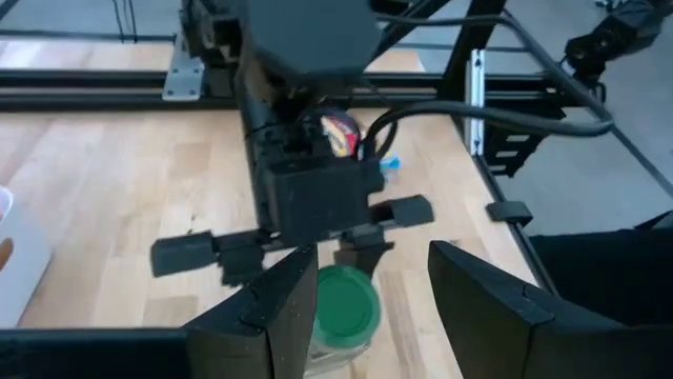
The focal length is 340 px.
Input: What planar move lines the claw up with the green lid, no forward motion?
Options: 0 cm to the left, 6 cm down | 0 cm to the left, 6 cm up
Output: 0 cm to the left, 6 cm down
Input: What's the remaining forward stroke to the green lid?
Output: 5 cm
